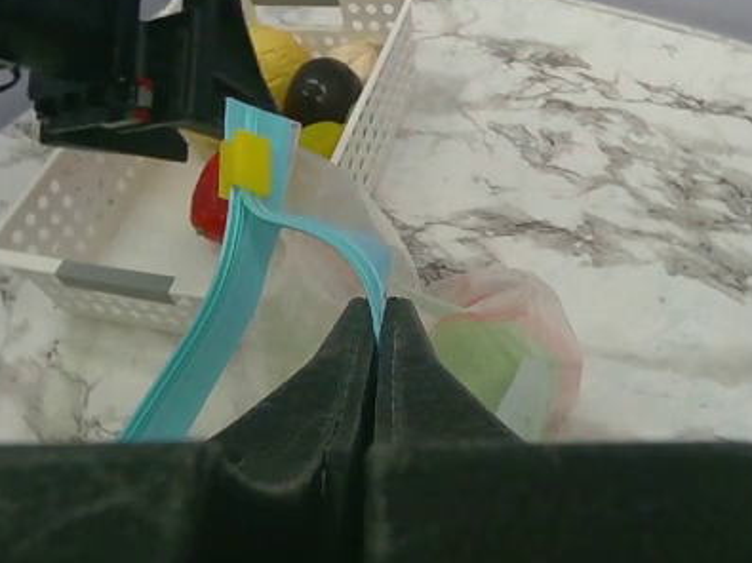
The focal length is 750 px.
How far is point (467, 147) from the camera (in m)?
0.571
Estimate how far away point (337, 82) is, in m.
0.552
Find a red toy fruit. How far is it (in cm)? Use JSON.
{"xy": [208, 210], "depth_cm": 51.2}
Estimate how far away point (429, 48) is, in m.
0.657
